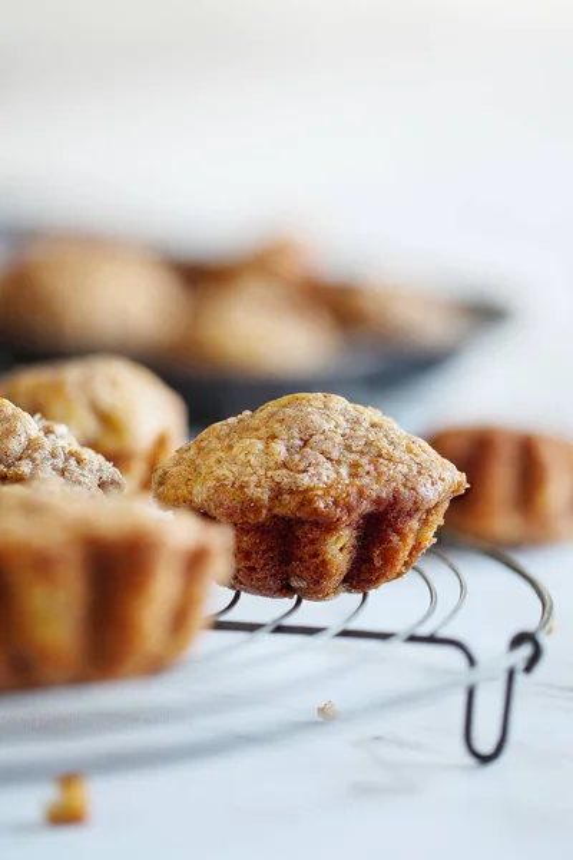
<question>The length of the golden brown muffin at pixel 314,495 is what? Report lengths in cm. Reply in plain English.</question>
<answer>Roughly 7 centimeters at its longest.</answer>
